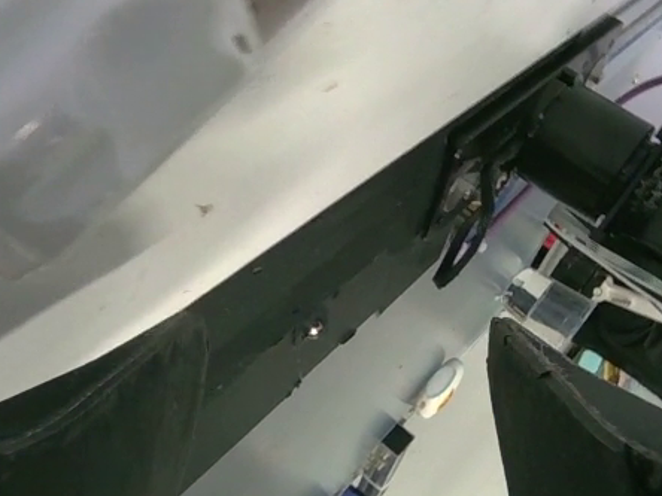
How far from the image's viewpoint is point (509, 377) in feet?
0.402

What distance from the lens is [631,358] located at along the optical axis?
136.1 centimetres

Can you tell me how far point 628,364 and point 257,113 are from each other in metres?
1.401

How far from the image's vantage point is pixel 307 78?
0.571 ft

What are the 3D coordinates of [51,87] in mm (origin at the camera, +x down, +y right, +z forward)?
(-22, -38, 90)

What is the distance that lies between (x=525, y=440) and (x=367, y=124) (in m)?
0.134

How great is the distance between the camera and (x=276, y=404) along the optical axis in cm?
32.5

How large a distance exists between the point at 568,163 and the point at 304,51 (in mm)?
216

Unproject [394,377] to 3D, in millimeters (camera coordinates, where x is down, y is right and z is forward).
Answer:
(112, 56, 557)

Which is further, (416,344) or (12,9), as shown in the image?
(416,344)

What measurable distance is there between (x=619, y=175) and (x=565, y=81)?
63 millimetres

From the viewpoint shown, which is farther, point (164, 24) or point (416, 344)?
point (416, 344)

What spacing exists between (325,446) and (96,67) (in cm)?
44.7

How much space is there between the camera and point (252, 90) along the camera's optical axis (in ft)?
0.521

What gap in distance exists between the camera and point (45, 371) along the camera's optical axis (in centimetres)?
16.2

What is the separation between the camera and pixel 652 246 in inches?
11.94

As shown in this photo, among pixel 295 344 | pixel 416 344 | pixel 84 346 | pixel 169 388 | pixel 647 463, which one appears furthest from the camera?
pixel 416 344

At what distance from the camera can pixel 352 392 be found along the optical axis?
1.502 feet

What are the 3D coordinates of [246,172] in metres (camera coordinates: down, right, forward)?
(-0.021, -0.023, 0.179)

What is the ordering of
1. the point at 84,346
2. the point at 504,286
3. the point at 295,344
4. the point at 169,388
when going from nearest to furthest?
the point at 169,388
the point at 84,346
the point at 295,344
the point at 504,286

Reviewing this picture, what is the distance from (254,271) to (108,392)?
123mm

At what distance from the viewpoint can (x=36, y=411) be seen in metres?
0.090
